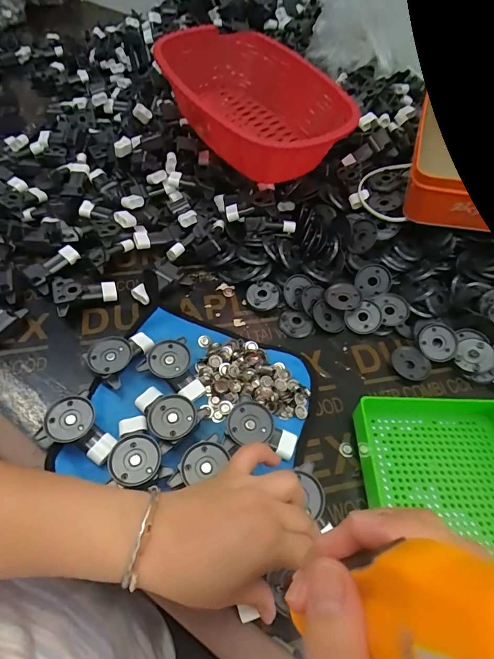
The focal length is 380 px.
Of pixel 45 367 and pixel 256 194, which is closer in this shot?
pixel 45 367

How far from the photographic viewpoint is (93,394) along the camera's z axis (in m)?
0.374

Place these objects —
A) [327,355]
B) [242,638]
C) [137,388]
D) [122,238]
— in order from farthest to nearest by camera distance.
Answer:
1. [122,238]
2. [327,355]
3. [137,388]
4. [242,638]

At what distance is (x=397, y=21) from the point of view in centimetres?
55.0

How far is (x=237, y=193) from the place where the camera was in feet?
1.704

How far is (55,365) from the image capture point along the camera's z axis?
398mm

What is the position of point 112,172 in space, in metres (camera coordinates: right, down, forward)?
(-0.198, -0.232, 0.558)

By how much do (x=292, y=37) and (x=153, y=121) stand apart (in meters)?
0.280

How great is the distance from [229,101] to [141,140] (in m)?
0.145

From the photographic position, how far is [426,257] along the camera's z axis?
47.0 centimetres

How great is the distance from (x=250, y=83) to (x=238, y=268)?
1.148 ft

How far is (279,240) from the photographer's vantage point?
47.7 cm

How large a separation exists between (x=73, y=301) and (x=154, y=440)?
191 millimetres

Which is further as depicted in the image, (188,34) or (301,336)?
(188,34)

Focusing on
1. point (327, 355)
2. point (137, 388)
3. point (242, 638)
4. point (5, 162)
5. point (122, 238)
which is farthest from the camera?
point (5, 162)

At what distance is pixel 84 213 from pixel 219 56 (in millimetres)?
310

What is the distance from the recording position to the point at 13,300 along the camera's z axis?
1.407 feet

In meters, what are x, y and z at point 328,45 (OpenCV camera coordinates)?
(0.121, -0.421, 0.561)

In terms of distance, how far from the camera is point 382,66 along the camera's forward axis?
546 millimetres

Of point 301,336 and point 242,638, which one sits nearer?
point 242,638

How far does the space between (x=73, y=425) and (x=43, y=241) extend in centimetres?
25.1

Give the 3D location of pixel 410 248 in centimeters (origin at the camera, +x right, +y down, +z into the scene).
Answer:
(20.0, -9.9, 46.3)

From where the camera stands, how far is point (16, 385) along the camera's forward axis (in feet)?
1.251
